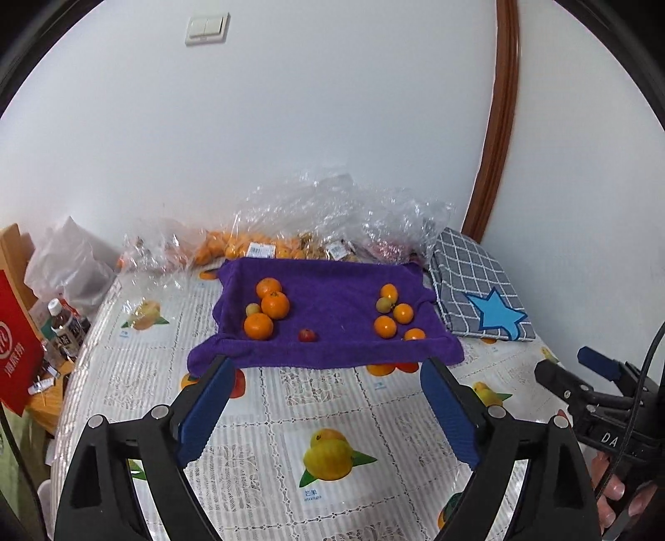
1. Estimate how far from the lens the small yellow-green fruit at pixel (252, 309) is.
Roughly 36.8 centimeters.
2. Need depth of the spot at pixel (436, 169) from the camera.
61.5 centimeters, roughly.
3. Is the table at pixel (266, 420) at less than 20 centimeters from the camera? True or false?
False.
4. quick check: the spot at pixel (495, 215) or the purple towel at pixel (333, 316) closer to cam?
The purple towel at pixel (333, 316) is closer to the camera.
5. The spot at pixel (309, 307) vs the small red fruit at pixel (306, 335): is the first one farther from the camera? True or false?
True.
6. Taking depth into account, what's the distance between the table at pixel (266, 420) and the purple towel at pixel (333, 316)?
Just about 20.0 centimeters.
